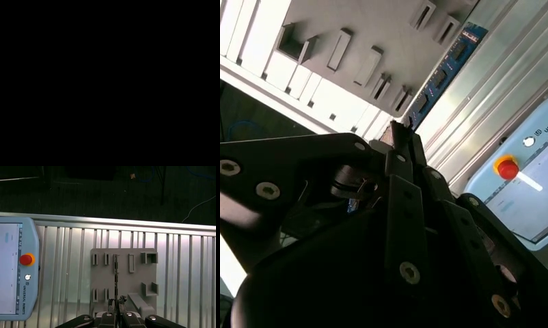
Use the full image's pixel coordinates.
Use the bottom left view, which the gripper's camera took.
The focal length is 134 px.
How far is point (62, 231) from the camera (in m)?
0.42
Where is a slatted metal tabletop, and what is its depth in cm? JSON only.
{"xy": [68, 267], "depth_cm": 42.0}
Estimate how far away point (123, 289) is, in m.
0.42
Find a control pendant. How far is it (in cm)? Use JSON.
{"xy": [13, 271], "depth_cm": 37.9}
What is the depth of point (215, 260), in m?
0.44
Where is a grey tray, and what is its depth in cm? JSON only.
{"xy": [135, 279], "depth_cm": 42.1}
